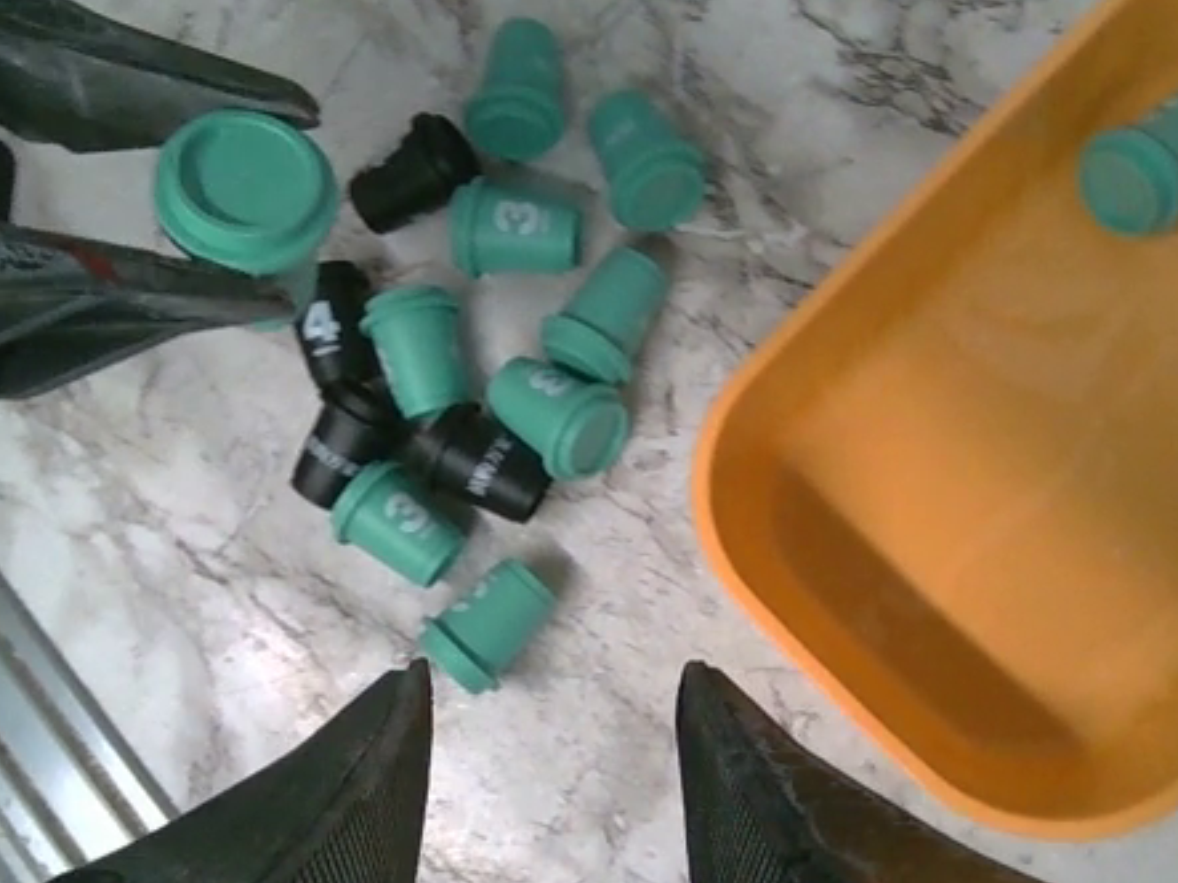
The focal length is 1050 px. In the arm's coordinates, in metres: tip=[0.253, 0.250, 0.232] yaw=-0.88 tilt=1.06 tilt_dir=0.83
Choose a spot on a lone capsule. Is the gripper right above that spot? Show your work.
Lone capsule: pixel (1163, 152)
Spot straight below the gripper: (717, 723)
Error right in the image ≈ 0.142 m
Error up in the image ≈ 0.162 m
Image right, in the arm's axes = (cos(yaw), sin(yaw)) = (cos(-0.88), sin(-0.88)) = (0.637, -0.771)
Image up, in the arm's axes = (-sin(yaw), cos(yaw)) = (0.771, 0.637)
Move = error right · image right + error up · image up = 0.142 · (0.637, -0.771) + 0.162 · (0.771, 0.637) = (0.215, -0.006) m
New position = tip + move = (0.253, 0.250) + (0.215, -0.006) = (0.468, 0.244) m
Distance to move = √(0.215² + (-0.006)²) = 0.215 m
Lined up (within 0.02 m)? 0.215 ≥ 0.02, so no
